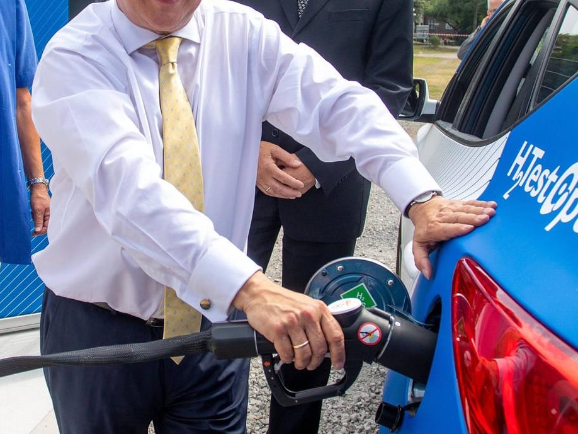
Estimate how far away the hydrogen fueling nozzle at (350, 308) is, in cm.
134.3
